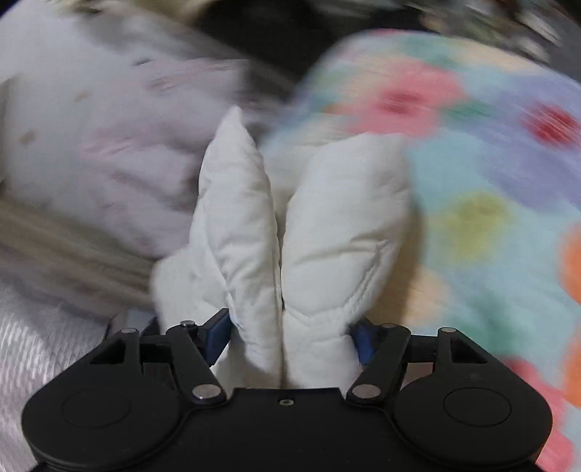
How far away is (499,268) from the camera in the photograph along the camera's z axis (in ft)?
0.444

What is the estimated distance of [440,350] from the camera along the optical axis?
72mm

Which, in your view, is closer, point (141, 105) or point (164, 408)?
point (164, 408)

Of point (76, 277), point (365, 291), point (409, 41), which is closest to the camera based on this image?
point (365, 291)

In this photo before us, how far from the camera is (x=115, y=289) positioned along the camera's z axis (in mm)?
1249

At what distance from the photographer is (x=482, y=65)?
0.564 ft

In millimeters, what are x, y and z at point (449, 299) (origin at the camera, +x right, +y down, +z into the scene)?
(112, 33, 161)

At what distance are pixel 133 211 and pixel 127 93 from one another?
16.26 inches

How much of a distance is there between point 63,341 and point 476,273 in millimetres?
1661

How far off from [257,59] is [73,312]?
1.544 metres

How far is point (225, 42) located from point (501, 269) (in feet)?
3.022

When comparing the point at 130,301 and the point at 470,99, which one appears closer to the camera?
the point at 470,99

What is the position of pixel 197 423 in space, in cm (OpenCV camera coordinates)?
(-1.8, 3.6, 4.6)

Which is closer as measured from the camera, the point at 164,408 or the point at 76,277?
the point at 164,408

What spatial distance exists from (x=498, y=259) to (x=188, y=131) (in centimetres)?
82.9

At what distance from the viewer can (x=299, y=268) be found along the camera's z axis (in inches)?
4.99

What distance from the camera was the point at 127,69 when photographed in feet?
2.742

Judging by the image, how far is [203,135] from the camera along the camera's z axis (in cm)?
73.8

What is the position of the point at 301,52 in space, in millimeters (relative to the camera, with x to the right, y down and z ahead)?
(49, -609, 665)

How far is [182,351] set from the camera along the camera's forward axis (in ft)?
0.252

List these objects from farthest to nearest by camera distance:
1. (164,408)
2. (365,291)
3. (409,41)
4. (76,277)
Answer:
1. (76,277)
2. (409,41)
3. (365,291)
4. (164,408)

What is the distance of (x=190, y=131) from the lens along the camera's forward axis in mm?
735
